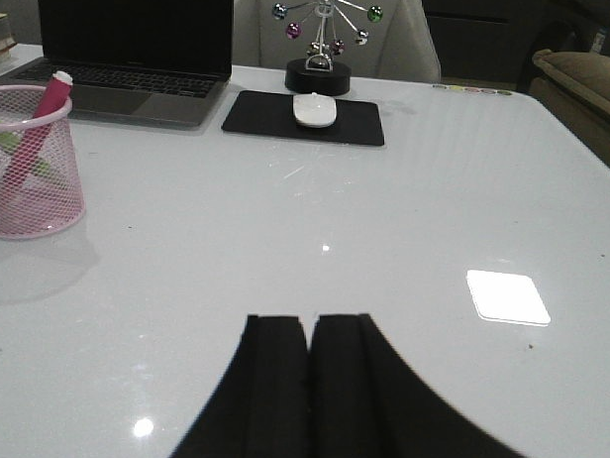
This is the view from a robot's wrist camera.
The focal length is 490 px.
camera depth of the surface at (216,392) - 3.4 inches
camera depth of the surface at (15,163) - 14.2 inches
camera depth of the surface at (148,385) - 11.5 inches
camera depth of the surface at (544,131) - 27.5 inches
